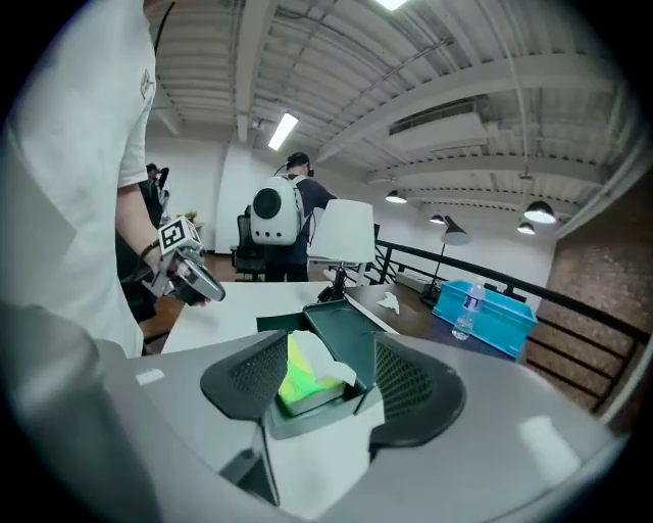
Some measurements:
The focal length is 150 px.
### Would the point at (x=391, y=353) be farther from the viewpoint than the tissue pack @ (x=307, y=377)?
no

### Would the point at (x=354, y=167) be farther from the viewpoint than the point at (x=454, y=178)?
yes

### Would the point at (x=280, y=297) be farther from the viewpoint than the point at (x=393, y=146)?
no

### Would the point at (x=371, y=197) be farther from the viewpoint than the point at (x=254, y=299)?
yes

